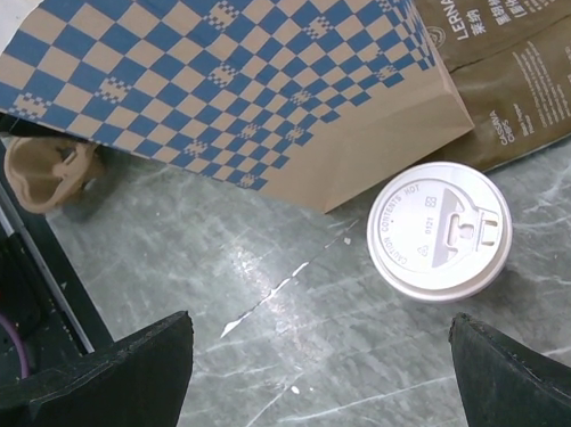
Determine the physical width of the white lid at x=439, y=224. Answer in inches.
Roughly 3.4 in.
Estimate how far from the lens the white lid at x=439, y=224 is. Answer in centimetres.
The camera is 27.4 cm from the white lid at x=439, y=224.
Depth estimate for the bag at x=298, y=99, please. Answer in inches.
Roughly 10.0 in.
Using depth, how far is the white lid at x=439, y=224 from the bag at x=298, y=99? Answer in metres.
roughly 0.111 m
